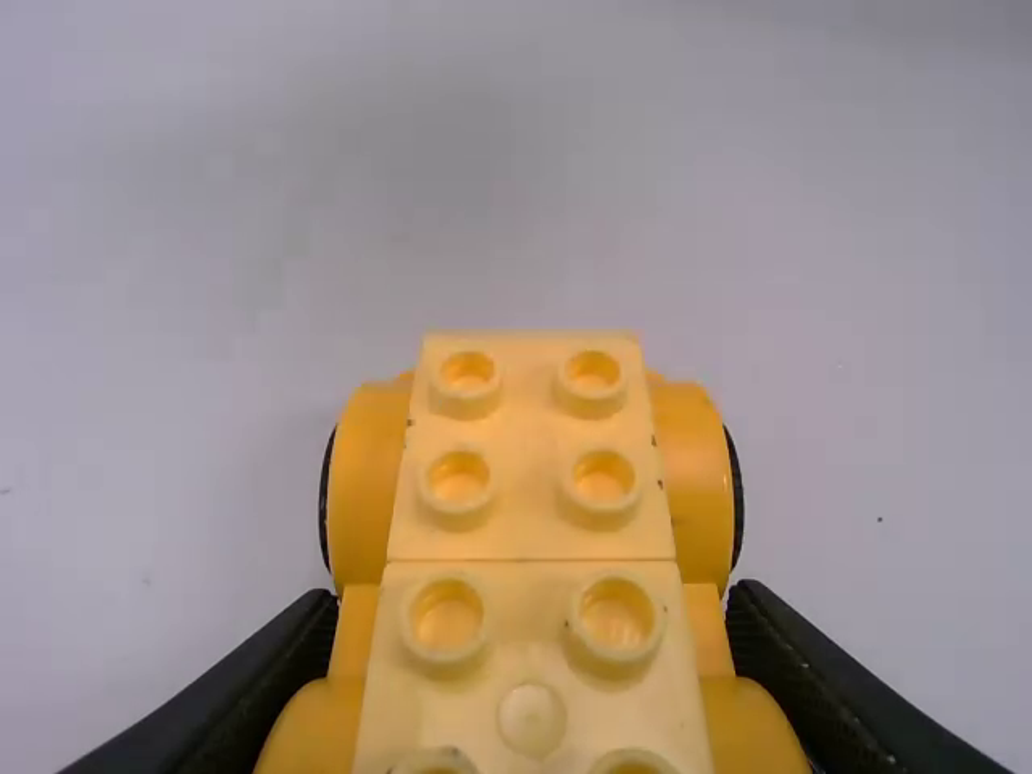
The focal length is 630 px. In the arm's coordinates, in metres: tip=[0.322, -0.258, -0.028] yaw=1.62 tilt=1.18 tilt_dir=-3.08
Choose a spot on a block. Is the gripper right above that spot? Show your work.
Block: pixel (513, 668)
Spot straight below the gripper: (533, 621)
Offset right in the image ≈ -0.001 m
Offset up in the image ≈ -0.016 m
Image right, in the arm's axes = (cos(yaw), sin(yaw)) = (cos(1.62), sin(1.62)) = (-0.049, 0.999)
Image up, in the arm's axes = (-sin(yaw), cos(yaw)) = (-0.999, -0.049)
Move = offset right × image right + offset up × image up = -0.001 × (-0.049, 0.999) + (-0.016) × (-0.999, -0.049) = (0.016, 0.000) m
Target = tip + move = (0.322, -0.258) + (0.016, 0.000) = (0.338, -0.258) m
Distance to move = √(0.016² + 0.000²) = 0.016 m
Lined up (within 0.02 m)? 0.016 < 0.02, so yes
